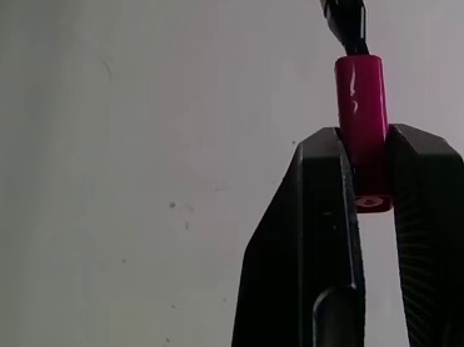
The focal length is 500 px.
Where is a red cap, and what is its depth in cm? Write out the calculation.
Pixel: (360, 114)
Edge pixels: (358, 55), (370, 211)
Apparent size = sqrt((370 - 358)^2 + (211 - 55)^2) = 156 px
Actual size ≈ 3.2 cm
Depth = focal length * actual size / apparent size = 500 * 3.2 / 156 = 10.3 cm
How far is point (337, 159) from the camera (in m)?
0.078
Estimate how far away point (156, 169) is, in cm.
21.5
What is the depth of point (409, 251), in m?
0.077
